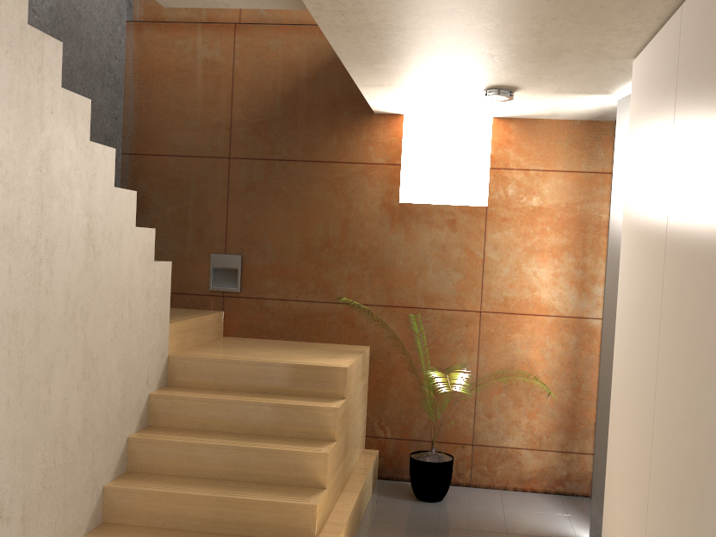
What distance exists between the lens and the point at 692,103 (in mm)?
2473

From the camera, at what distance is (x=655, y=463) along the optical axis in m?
2.65

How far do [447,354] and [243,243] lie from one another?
63.4 inches

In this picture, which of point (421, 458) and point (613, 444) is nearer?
point (613, 444)

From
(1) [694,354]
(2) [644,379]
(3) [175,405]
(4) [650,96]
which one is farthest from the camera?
(3) [175,405]

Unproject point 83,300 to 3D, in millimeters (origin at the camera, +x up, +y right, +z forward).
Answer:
(-144, -1219, 3424)

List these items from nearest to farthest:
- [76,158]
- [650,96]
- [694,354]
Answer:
1. [694,354]
2. [650,96]
3. [76,158]

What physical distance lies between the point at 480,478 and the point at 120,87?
3.70m

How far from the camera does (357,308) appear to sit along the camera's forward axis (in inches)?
195

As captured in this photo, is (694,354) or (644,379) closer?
(694,354)

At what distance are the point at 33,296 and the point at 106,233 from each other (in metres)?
0.65

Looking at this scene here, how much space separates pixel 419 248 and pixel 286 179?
1.05 m

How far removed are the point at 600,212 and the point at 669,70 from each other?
7.64 feet

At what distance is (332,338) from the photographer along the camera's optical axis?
17.4 feet

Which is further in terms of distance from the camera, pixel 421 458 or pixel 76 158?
pixel 421 458

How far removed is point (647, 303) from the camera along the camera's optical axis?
291 cm

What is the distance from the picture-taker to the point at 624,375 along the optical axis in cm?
324

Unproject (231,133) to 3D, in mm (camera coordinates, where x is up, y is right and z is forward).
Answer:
(941, -880, 5387)

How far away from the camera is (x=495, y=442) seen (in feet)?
16.9

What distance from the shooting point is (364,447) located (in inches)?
208

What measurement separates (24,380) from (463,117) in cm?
333

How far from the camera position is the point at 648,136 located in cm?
307

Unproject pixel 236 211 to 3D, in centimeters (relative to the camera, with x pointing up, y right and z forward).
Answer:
(40, -85, 539)
